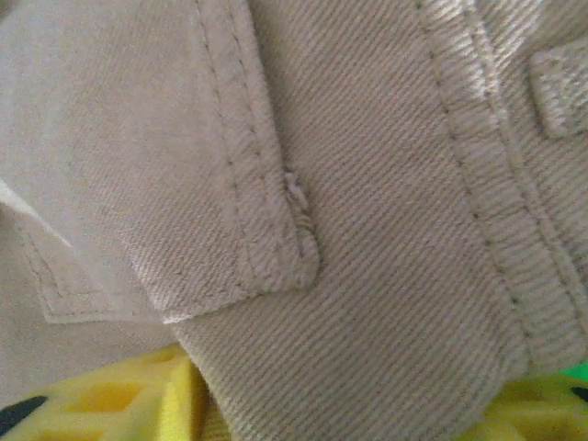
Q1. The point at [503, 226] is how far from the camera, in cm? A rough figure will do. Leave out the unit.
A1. 6

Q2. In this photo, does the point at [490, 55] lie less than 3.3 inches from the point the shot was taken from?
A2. yes

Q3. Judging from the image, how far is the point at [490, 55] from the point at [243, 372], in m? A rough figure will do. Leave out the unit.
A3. 0.07

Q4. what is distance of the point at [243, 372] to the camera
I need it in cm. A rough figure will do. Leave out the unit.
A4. 7

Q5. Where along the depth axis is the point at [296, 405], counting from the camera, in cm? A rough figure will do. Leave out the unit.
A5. 6

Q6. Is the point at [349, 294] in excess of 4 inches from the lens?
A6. no

